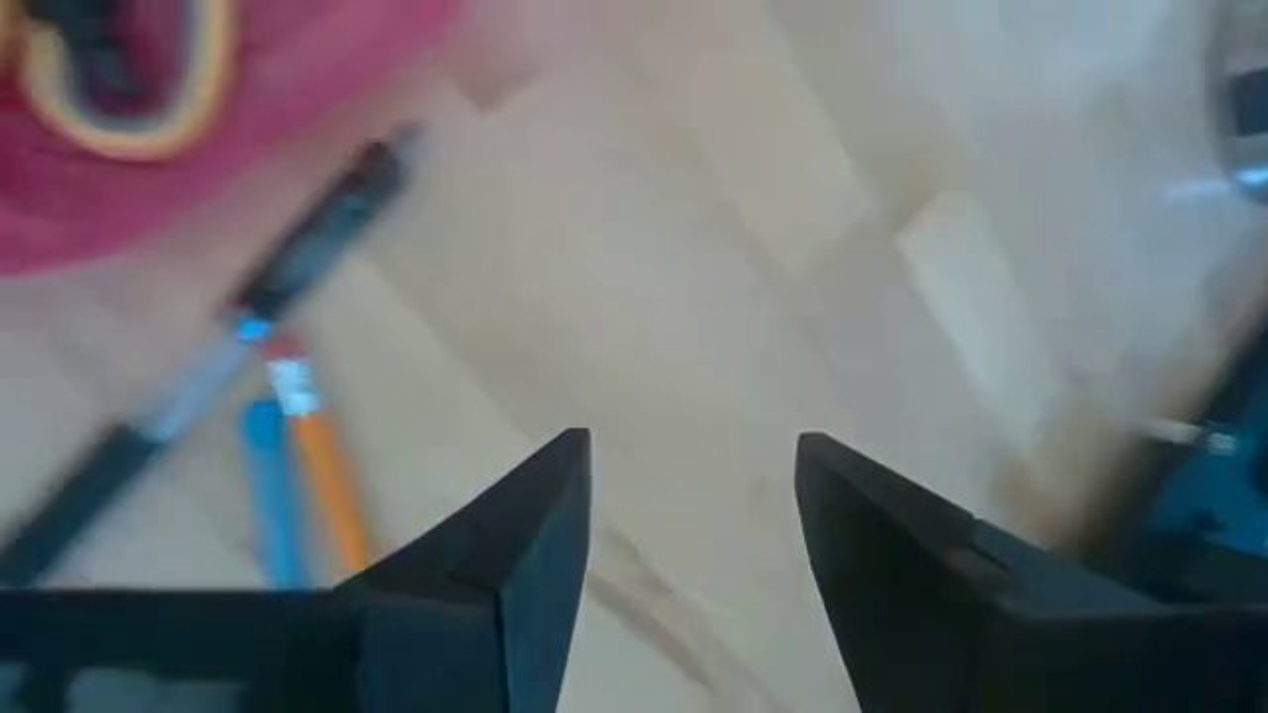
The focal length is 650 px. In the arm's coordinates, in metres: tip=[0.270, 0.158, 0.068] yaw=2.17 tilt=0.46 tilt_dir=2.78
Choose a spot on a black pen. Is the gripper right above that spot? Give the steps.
Black pen: pixel (300, 260)
Going straight down, the gripper lands at: (558, 392)
Gap right in the picture ≈ -0.066 m
Gap up in the picture ≈ 0.037 m
Picture right, in the arm's axes = (cos(yaw), sin(yaw)) = (cos(2.17), sin(2.17)) = (-0.564, 0.826)
Picture up, in the arm's axes = (-sin(yaw), cos(yaw)) = (-0.826, -0.564)
Move = gap right × picture right + gap up × picture up = -0.066 × (-0.564, 0.826) + 0.037 × (-0.826, -0.564) = (0.007, -0.075) m
Goal = tip + move = (0.270, 0.158) + (0.007, -0.075) = (0.277, 0.083) m
Length of the move = √(0.007² + (-0.075)²) = 0.075 m
Lined up (within 0.02 m)? 0.075 ≥ 0.02, so no
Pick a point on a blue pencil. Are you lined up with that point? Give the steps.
Blue pencil: pixel (268, 476)
Going straight down, the gripper lands at: (558, 392)
Gap right in the picture ≈ -0.075 m
Gap up in the picture ≈ -0.016 m
Picture right, in the arm's axes = (cos(yaw), sin(yaw)) = (cos(2.17), sin(2.17)) = (-0.564, 0.826)
Picture up, in the arm's axes = (-sin(yaw), cos(yaw)) = (-0.826, -0.564)
Move = gap right × picture right + gap up × picture up = -0.075 × (-0.564, 0.826) + (-0.016) × (-0.826, -0.564) = (0.056, -0.053) m
Goal = tip + move = (0.270, 0.158) + (0.056, -0.053) = (0.326, 0.105) m
Length of the move = √(0.056² + (-0.053)²) = 0.077 m
Lined up (within 0.02 m)? 0.077 ≥ 0.02, so no
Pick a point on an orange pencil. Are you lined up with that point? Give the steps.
Orange pencil: pixel (327, 486)
Going straight down, the gripper lands at: (558, 392)
Gap right in the picture ≈ -0.062 m
Gap up in the picture ≈ -0.020 m
Picture right, in the arm's axes = (cos(yaw), sin(yaw)) = (cos(2.17), sin(2.17)) = (-0.564, 0.826)
Picture up, in the arm's axes = (-sin(yaw), cos(yaw)) = (-0.826, -0.564)
Move = gap right × picture right + gap up × picture up = -0.062 × (-0.564, 0.826) + (-0.020) × (-0.826, -0.564) = (0.051, -0.040) m
Goal = tip + move = (0.270, 0.158) + (0.051, -0.040) = (0.321, 0.118) m
Length of the move = √(0.051² + (-0.040)²) = 0.065 m
Lined up (within 0.02 m)? 0.065 ≥ 0.02, so no
